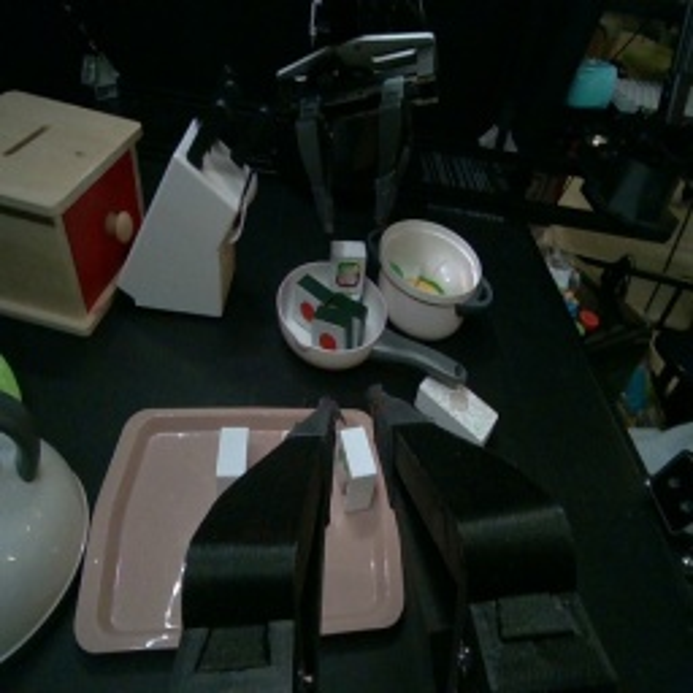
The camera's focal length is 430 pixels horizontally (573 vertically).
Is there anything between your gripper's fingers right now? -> Yes, a small white block is between or right by my fingertips, though I can't tell whether I'm gripping it firmly.
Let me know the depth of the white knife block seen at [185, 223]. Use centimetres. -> 42.6 cm.
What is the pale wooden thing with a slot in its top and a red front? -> It looks like a wooden toy box with a coin-style slot in the lid and a red door or drawer with a round knob.
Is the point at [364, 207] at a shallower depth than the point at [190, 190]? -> Nope.
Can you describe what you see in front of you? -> I see a dark table with a pink tray near my gripper, and small white blocks on and around it. Behind the tray are a small pan with blocks in it, a pale pot, a white slanted block and a wooden box with a red front. Part of a larger pale piece of cookware shows at the left, and the background is dark and cluttered with equipment.
